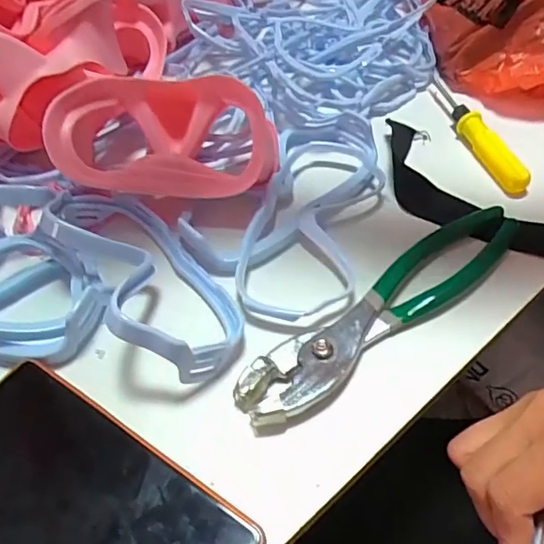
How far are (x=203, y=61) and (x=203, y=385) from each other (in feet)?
1.06

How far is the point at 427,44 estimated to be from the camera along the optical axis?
46.9 cm

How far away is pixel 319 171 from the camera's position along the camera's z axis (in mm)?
397

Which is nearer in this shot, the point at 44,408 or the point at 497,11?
the point at 44,408

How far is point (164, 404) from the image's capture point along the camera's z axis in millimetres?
290

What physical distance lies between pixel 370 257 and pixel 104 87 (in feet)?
0.67

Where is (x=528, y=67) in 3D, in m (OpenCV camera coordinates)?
(0.185, -0.148, 0.395)

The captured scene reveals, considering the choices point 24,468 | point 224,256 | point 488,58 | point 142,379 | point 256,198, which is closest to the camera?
point 24,468

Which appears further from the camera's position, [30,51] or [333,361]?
[30,51]

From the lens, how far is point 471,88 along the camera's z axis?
1.412 ft

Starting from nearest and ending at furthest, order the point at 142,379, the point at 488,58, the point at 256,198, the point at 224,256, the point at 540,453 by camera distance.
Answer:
the point at 540,453, the point at 142,379, the point at 224,256, the point at 256,198, the point at 488,58

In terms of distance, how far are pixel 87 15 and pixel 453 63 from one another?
27.8cm

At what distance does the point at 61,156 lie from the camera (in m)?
0.35

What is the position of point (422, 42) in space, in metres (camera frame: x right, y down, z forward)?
(0.129, -0.197, 0.469)

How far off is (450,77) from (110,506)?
394 millimetres

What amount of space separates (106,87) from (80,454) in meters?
0.23

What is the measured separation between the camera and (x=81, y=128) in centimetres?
35.9

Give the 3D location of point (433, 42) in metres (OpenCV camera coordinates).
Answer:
(0.136, -0.193, 0.460)

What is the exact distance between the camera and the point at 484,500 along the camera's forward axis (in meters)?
0.25

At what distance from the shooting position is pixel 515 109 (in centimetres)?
42.2

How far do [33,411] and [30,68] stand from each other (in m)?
0.21

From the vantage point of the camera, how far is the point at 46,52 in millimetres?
359

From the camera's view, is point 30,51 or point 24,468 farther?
point 30,51
